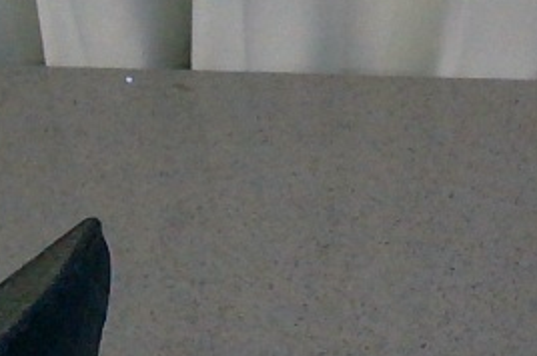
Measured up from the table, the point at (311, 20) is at 49 millimeters.
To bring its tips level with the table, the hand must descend 277 millimeters.
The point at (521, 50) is 24 millimeters above the table.
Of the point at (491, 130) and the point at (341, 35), the point at (491, 130) is lower.
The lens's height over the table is 348 millimeters.
